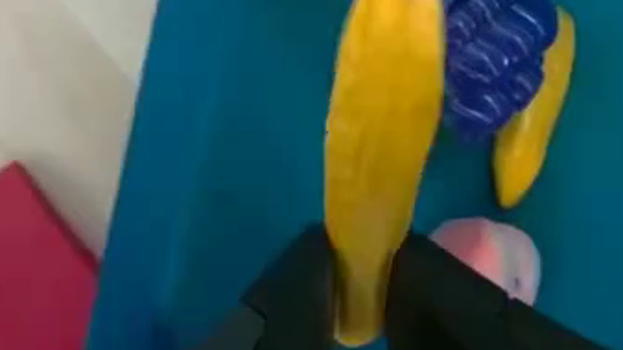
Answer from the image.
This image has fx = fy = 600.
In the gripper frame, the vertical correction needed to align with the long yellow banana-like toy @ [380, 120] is 3.2 cm up.
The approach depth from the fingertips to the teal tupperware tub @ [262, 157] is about 8.5 cm.
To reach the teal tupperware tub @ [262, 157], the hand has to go left.
